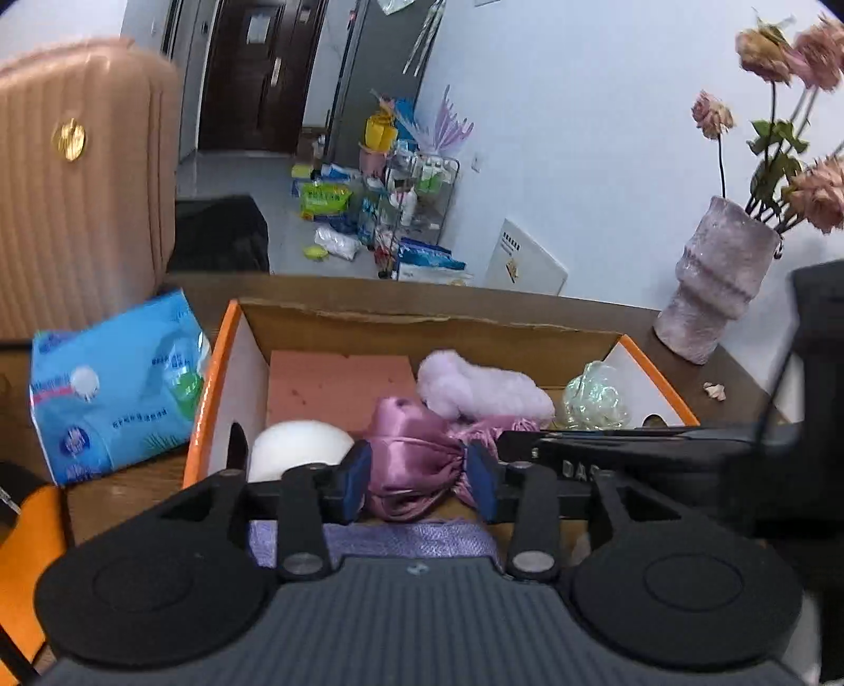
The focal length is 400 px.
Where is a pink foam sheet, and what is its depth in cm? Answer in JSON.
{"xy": [338, 386], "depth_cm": 25.4}
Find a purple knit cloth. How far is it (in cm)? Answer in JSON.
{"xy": [412, 539], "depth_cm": 19.4}
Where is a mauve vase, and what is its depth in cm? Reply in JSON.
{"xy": [718, 280], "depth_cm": 42.3}
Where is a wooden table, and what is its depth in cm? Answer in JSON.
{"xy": [132, 502], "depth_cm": 17.6}
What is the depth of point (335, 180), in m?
2.480
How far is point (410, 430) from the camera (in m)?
0.204
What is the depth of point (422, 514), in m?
0.212
